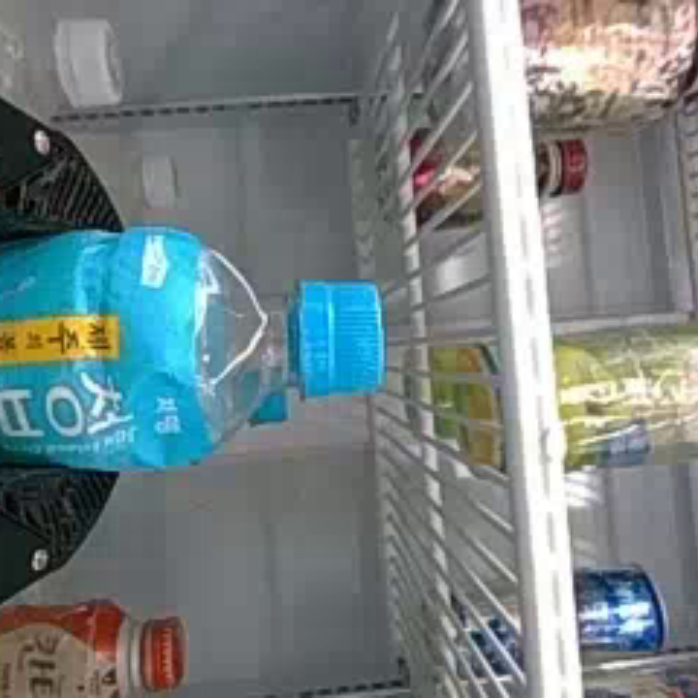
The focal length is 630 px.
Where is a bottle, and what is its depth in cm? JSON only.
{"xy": [79, 350], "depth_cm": 14.7}
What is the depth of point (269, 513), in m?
0.518
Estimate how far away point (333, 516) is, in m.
0.521
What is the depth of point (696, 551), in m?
0.541
